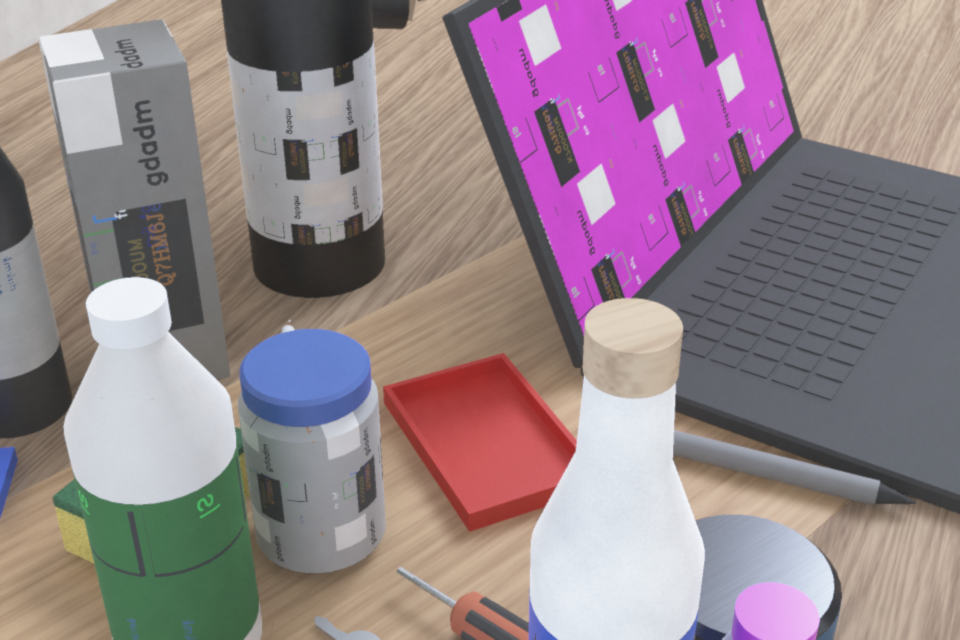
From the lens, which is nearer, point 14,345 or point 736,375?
point 14,345

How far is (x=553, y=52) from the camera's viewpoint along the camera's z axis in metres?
0.75

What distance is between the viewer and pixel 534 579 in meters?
0.45

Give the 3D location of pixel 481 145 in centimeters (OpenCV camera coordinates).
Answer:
(0.1, -13.6, 101.6)

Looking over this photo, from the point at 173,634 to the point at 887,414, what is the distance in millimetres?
397

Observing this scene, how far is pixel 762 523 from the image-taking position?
612 millimetres

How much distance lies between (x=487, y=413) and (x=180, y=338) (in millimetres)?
179

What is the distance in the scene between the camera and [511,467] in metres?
0.69

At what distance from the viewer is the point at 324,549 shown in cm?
61.8

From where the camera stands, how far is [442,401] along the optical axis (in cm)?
74.2

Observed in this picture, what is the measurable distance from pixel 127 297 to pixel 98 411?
46mm

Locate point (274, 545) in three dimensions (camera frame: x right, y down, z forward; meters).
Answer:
(-0.098, 0.108, 0.624)

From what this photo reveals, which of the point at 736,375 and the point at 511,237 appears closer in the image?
the point at 736,375

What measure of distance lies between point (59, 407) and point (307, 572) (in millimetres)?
201

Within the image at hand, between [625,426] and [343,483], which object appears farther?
[343,483]

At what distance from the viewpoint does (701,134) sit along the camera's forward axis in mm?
878

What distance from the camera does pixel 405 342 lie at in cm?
79.6

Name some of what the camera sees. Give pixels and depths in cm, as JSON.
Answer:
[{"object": "box", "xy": [138, 171], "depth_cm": 67.8}, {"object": "jar", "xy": [312, 450], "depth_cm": 58.4}]
